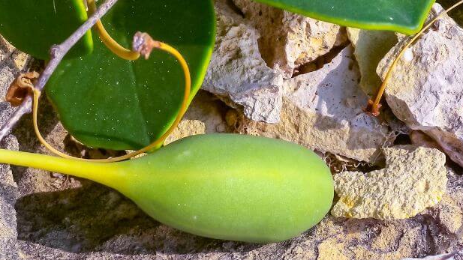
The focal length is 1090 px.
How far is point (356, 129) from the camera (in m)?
0.209
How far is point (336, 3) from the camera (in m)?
0.176
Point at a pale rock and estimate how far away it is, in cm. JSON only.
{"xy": [462, 95], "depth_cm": 20.2}
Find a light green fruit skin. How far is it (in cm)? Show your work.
Position in the image: (230, 186)
Endpoints: (112, 183), (333, 194)
Apparent size = sqrt((333 - 112)^2 + (194 - 183)^2) = 221 px
Real size: about 3.7 cm
Depth = focal length * real size / apparent size = 1090 * 3.7 / 221 = 18.2 cm
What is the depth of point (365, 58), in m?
0.211
